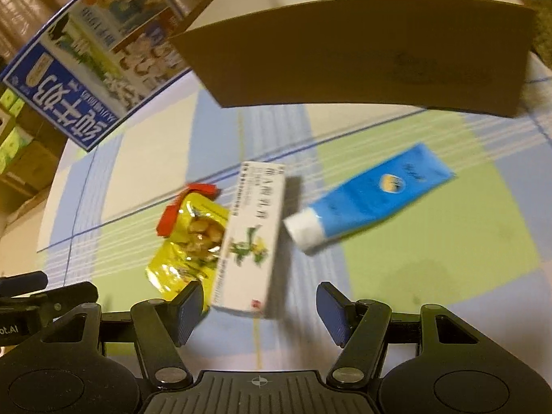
How wide is the white carton located at (250, 243) from the gripper's point of view?
=> About 4.0 cm.
need distance the white carton located at (250, 243) to the desk located at (442, 280)
=> About 14.3 cm.
Tell me the distance between the brown box located at (361, 57) and the blue tube located at (373, 199).
=> About 12.3 cm.
